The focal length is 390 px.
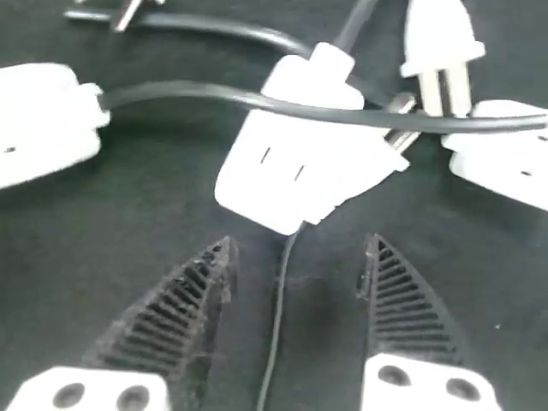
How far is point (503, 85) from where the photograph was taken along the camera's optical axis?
0.444 ft

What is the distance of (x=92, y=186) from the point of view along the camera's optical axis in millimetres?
137

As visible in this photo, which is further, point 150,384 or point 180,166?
point 180,166

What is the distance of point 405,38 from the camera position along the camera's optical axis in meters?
0.129

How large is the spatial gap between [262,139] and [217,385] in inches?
4.44

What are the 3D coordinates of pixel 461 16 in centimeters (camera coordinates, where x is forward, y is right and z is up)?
(11.9, 5.5, 5.8)

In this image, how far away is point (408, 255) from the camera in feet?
0.503

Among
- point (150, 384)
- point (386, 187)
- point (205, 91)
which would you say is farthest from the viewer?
point (386, 187)

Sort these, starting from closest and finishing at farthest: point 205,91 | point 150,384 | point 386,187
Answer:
point 150,384, point 205,91, point 386,187

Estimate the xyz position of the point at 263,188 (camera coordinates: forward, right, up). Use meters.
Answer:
(0.117, -0.006, 0.005)

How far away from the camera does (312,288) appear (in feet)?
0.508

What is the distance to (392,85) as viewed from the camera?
5.30 inches

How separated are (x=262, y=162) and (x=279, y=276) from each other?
2.18 inches

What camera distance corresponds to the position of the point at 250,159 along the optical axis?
115 mm

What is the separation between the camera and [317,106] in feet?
0.353

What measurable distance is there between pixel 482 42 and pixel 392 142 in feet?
0.149

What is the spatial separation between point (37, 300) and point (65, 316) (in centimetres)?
1.2

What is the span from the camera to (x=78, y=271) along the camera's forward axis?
0.484ft

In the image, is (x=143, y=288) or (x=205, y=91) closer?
(x=205, y=91)

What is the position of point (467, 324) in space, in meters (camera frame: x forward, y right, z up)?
(0.165, 0.079, -0.050)

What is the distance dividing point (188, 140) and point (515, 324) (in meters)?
0.155

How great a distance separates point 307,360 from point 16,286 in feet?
0.391
